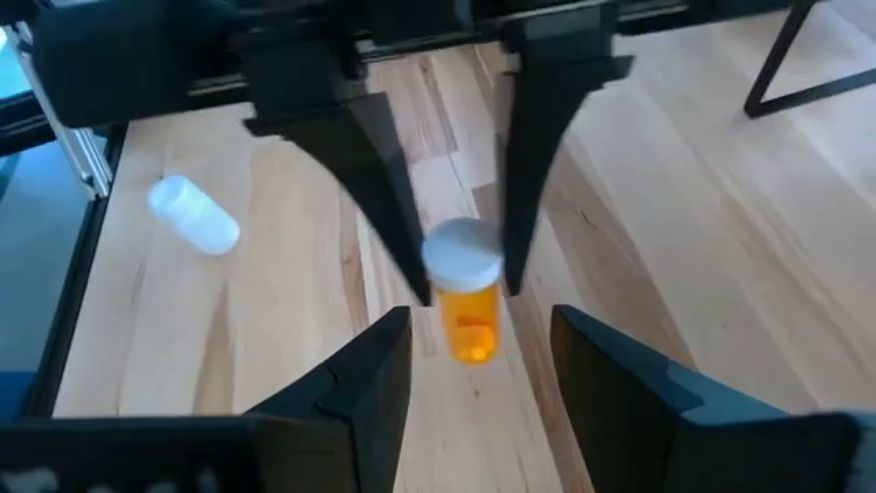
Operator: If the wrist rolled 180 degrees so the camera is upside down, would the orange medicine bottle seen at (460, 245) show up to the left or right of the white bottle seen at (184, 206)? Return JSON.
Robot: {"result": "left"}
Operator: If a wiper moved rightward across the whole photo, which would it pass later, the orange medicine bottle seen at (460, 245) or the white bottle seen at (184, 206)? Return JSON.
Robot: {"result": "the orange medicine bottle"}
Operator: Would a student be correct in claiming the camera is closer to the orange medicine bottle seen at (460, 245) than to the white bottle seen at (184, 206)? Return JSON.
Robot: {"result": "yes"}
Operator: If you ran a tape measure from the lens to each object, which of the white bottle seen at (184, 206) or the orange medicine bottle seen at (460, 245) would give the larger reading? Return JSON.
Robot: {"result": "the white bottle"}
